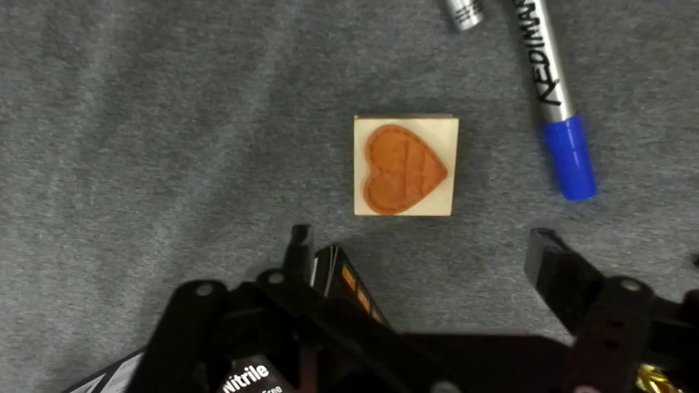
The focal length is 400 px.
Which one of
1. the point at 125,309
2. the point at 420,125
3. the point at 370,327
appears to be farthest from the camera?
the point at 125,309

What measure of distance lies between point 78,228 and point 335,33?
19.0cm

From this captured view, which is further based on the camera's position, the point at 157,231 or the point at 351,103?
the point at 157,231

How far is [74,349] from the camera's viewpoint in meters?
0.273

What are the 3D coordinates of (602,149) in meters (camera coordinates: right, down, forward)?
(0.139, -0.027, 0.220)

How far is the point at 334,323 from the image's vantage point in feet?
0.292

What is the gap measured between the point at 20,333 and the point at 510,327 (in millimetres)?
326

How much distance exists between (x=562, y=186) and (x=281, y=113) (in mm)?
158

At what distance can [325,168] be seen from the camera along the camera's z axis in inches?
8.88

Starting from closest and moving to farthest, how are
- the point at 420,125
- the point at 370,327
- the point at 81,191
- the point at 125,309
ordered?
the point at 370,327 → the point at 420,125 → the point at 81,191 → the point at 125,309

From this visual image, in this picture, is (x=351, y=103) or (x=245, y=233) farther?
(x=245, y=233)

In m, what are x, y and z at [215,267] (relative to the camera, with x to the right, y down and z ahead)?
(-0.084, 0.043, 0.249)

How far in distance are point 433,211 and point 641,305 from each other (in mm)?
118

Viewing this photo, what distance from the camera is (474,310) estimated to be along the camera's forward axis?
0.847 ft

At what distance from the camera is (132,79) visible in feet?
0.688

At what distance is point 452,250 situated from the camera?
0.243m

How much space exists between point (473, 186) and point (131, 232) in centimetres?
20.3

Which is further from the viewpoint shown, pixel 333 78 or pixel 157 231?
pixel 157 231

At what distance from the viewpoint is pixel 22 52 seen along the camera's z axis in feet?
0.676

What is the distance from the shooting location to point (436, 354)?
0.082 meters

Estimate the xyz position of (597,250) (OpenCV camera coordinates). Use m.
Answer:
(0.149, 0.032, 0.242)

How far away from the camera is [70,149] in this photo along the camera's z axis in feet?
0.732

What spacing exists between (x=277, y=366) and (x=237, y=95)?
14.8 cm
